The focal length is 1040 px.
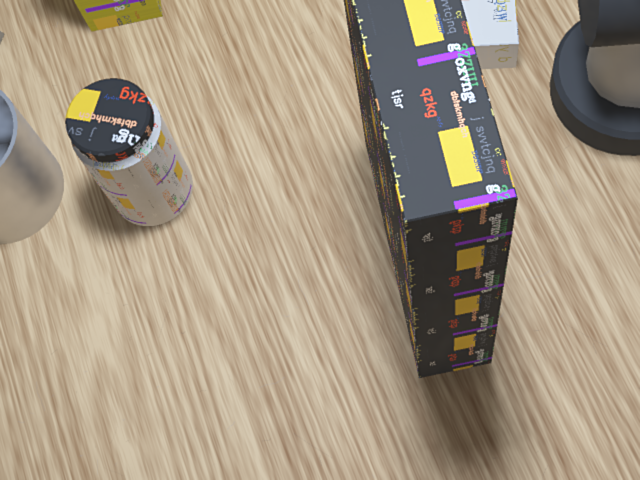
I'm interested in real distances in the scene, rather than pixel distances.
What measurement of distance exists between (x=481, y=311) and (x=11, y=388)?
367mm

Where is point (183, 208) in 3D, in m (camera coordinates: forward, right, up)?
(0.806, -0.106, 0.024)

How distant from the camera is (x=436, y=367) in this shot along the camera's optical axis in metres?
0.723

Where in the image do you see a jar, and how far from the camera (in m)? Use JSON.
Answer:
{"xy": [129, 151], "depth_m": 0.701}

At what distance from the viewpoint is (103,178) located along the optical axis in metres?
0.729

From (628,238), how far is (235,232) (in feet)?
0.967

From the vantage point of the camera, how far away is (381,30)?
514 millimetres

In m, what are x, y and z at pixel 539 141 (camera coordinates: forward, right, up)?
(0.801, 0.169, 0.076)

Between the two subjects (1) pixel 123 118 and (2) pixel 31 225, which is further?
(2) pixel 31 225

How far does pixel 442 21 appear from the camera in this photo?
0.512 meters

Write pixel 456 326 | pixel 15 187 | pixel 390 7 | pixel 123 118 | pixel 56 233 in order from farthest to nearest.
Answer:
pixel 56 233, pixel 15 187, pixel 123 118, pixel 456 326, pixel 390 7

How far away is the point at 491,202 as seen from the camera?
0.474m

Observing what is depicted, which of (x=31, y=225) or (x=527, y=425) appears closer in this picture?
(x=527, y=425)

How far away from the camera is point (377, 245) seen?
78.4 cm

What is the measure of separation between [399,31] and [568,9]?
1.236 ft

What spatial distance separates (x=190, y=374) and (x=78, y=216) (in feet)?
0.533

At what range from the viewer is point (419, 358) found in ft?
2.276

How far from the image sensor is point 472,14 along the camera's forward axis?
0.808 metres
